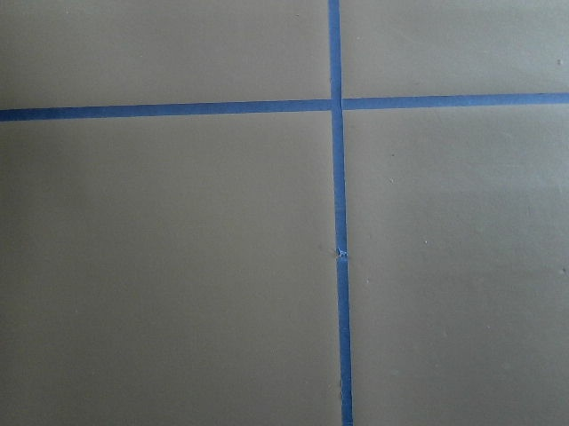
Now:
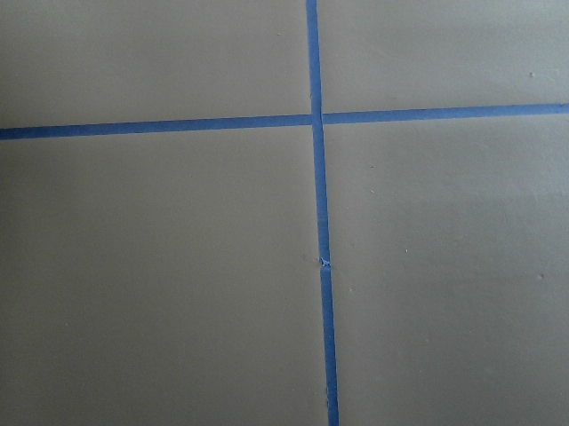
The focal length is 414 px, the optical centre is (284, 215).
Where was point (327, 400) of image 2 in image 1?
[341, 393]
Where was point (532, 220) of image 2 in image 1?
[555, 213]
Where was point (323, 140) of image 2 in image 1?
[342, 126]
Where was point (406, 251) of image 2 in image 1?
[426, 243]
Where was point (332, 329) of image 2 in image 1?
[347, 321]
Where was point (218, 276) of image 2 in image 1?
[231, 265]
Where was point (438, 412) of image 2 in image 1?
[454, 407]
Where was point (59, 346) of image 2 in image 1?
[68, 334]
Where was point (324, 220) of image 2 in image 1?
[342, 209]
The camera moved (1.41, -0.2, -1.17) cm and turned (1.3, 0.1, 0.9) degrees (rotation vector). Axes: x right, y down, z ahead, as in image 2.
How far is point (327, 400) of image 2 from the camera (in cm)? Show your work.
Match in image 1: (341, 393)
Lens distortion: small
Without the rotation = (341, 393) rotated by (-1.3, -0.1, -0.9) degrees = (344, 403)
Shift in x = 344 - 327 = 17 px
Pixels from centre = 344 - 284 = 60 px
Depth = (focal length * move right - pixels from centre * move ahead) / shift = (414 * 1.41 - 60 * (-1.17)) / 17 = (583.74 - (-70.2)) / 17 = 653.94 / 17 = 38.5 cm
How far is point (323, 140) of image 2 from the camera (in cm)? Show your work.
Match in image 1: (342, 126)
Lens distortion: small
Without the rotation = (342, 126) rotated by (-1.3, -0.1, -0.9) degrees = (340, 135)
Shift in x = 340 - 323 = 17 px
Pixels from centre = 340 - 284 = 56 px
Depth = (focal length * move right - pixels from centre * move ahead) / shift = (414 * 1.41 - 56 * (-1.17)) / 17 = (583.74 - (-65.52)) / 17 = 649.26 / 17 = 38.2 cm
